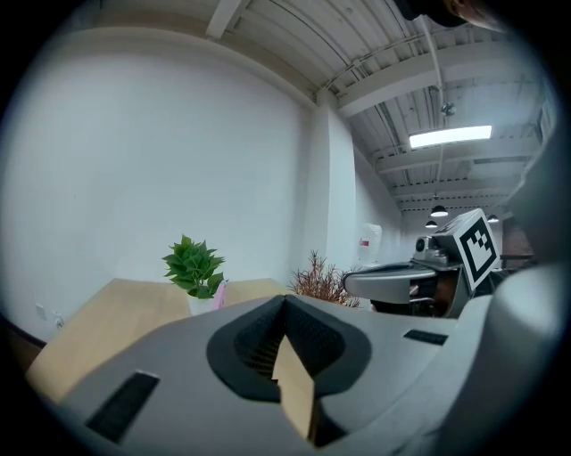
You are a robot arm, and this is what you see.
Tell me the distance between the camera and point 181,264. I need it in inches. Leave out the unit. 14.7
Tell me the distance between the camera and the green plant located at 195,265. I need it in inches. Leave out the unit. 16.0
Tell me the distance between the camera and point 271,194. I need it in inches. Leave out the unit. 44.0
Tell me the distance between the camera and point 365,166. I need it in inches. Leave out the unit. 105.4
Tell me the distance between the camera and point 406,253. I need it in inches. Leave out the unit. 170.6
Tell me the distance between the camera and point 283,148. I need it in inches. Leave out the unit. 47.0
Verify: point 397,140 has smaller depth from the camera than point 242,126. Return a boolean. false
